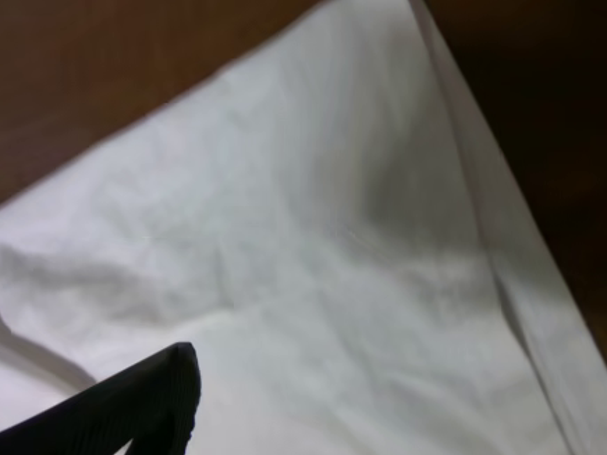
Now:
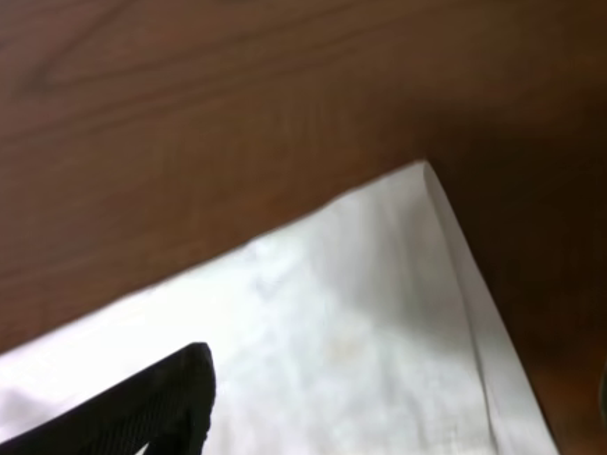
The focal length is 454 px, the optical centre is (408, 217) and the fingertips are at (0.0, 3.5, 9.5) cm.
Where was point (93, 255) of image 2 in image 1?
[56, 109]
